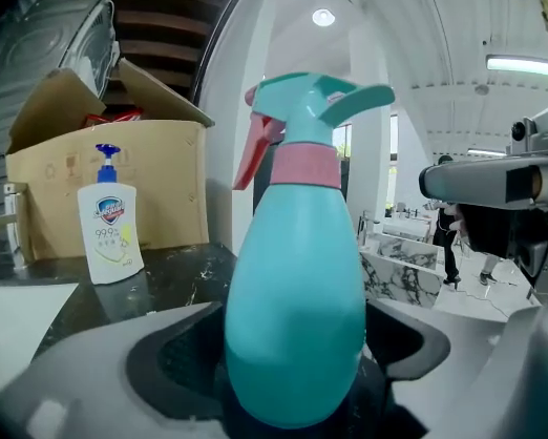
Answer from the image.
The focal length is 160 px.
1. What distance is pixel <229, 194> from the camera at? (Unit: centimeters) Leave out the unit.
65.3
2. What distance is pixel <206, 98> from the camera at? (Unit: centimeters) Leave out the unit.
134.1
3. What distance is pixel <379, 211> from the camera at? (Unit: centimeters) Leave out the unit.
96.0
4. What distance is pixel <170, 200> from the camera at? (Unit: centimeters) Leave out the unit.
32.6
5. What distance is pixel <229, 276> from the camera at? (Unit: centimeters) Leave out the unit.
24.8
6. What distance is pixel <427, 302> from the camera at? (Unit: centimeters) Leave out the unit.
30.4
